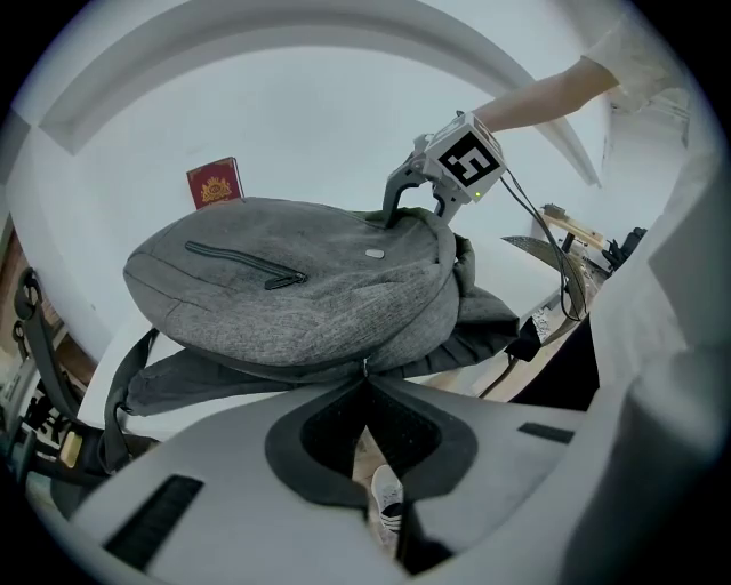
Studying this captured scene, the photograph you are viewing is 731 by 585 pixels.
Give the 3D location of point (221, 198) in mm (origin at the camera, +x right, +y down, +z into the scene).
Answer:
(-431, -283, 390)

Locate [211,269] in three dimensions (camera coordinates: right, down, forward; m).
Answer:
(-0.174, -0.027, 0.158)

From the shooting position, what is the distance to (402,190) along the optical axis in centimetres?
23.5

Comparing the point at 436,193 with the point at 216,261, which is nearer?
the point at 216,261

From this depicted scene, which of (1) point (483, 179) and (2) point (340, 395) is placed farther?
(1) point (483, 179)

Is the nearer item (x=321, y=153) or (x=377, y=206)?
(x=321, y=153)

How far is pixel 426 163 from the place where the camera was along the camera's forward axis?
0.582 ft

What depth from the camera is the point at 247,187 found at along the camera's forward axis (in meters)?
0.440

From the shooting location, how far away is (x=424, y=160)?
188mm

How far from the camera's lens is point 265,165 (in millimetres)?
422

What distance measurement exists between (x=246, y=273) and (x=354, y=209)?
1.810 feet

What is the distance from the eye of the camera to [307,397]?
7.4 cm

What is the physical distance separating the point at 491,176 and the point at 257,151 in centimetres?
60.7

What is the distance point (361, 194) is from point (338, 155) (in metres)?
0.160

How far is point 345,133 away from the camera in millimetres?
445

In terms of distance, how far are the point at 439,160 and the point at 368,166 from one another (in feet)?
1.575

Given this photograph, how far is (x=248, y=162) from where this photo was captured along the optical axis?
397 millimetres
